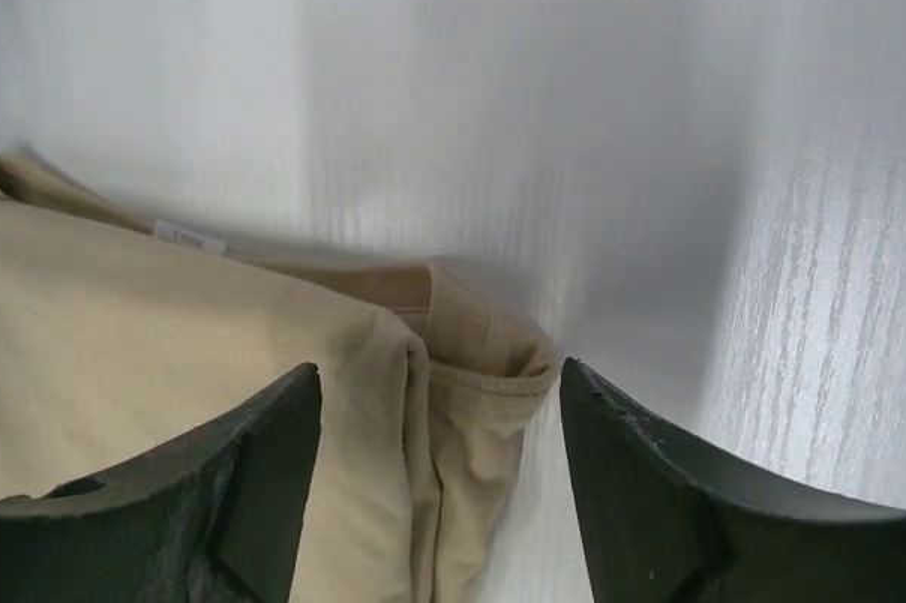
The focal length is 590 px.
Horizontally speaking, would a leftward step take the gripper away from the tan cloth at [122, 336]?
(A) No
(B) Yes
A
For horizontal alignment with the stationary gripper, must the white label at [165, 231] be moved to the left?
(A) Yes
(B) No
B
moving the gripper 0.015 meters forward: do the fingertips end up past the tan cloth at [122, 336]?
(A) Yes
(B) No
B
